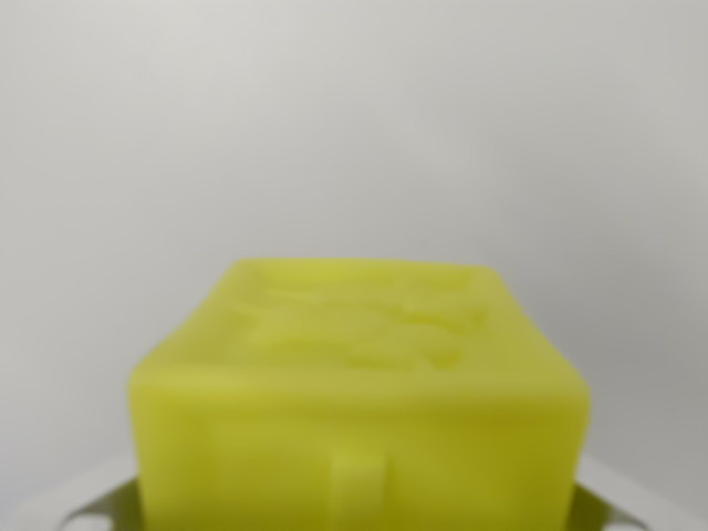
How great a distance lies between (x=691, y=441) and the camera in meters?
0.408

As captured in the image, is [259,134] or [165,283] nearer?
[259,134]

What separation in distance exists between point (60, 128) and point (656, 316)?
0.406 metres

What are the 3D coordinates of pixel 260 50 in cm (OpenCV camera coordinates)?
(-6.1, -13.0, 33.6)

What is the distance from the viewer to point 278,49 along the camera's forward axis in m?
0.336

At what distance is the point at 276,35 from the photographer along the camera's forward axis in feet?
1.097

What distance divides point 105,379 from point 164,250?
10.7 cm

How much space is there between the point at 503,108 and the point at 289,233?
0.156m

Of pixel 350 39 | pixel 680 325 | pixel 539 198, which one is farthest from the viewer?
pixel 680 325

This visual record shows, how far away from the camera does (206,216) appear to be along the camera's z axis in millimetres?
365

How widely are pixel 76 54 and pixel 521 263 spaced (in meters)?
0.305

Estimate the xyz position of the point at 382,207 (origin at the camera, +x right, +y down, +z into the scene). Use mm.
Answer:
(12, -39, 363)

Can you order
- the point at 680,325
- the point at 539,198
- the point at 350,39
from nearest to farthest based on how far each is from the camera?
the point at 350,39 < the point at 539,198 < the point at 680,325

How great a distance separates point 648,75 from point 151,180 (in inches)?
12.33

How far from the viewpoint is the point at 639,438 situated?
40.8 centimetres

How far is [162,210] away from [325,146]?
4.50 inches

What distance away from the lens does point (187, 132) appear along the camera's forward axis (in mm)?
350

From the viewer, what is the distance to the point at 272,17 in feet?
1.088

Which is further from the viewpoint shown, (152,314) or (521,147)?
(152,314)

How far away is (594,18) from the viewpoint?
0.331 meters

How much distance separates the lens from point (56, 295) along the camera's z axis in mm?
380

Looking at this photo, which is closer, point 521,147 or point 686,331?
point 521,147

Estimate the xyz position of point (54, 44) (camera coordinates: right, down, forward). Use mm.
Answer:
(-184, -133, 336)
